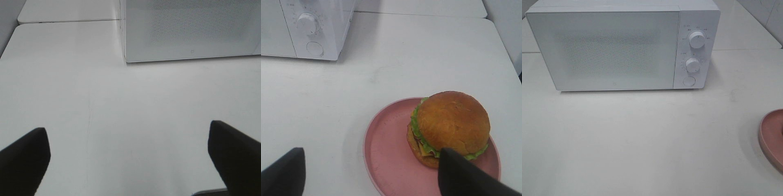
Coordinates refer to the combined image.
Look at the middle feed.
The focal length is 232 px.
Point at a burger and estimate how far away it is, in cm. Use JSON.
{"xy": [452, 123], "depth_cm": 31.0}
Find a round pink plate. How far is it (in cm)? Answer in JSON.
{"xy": [387, 154], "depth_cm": 38.8}
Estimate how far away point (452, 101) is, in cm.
32.7
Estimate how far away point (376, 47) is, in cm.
58.1
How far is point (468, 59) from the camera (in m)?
0.558
